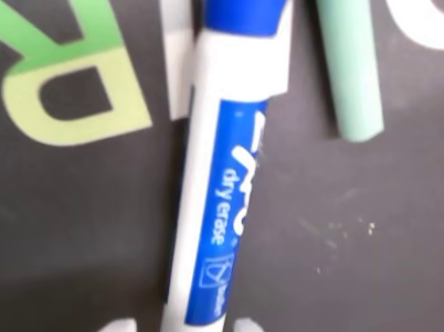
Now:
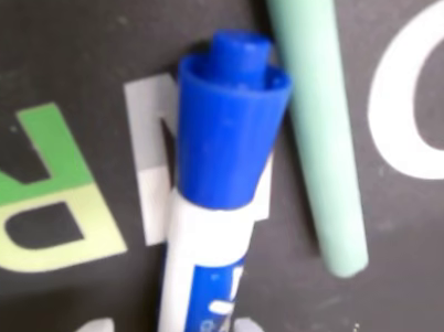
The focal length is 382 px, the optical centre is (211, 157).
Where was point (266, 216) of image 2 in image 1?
[285, 90]
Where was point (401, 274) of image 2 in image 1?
[414, 160]
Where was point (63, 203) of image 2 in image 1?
[94, 68]
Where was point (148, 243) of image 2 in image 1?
[172, 117]
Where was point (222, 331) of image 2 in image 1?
[242, 192]
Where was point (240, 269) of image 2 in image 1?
[261, 118]
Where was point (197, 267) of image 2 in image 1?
[222, 102]
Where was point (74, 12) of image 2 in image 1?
out of view
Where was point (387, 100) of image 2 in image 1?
out of view
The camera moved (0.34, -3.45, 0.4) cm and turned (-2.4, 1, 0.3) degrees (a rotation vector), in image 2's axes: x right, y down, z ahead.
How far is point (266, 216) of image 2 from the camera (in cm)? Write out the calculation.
Match in image 1: (285, 90)
Lens distortion: small
Corrected for the turn = (285, 90) rotated by (2.4, -1, -0.3) degrees = (278, 73)
Disparity in y = 73 - 216 = -143 px
Pixels from centre = 73 - 157 = -84 px
Depth = (focal length × move down - pixels from centre × move ahead) / disparity = (382 × (-3.45) - (-84) × 0.4) / (-143) = (-1317.9 - (-33.6)) / (-143) = -1284.3 / (-143) = 9.0 cm
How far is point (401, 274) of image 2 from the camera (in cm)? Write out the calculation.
Match in image 1: (414, 160)
Lens distortion: small
Corrected for the turn = (414, 160) rotated by (2.4, -1, -0.3) degrees = (406, 143)
Disparity in y = 143 - 274 = -131 px
Pixels from centre = 143 - 157 = -14 px
Depth = (focal length × move down - pixels from centre × move ahead) / disparity = (382 × (-3.45) - (-14) × 0.4) / (-131) = (-1317.9 - (-5.6)) / (-131) = -1312.3 / (-131) = 10.0 cm
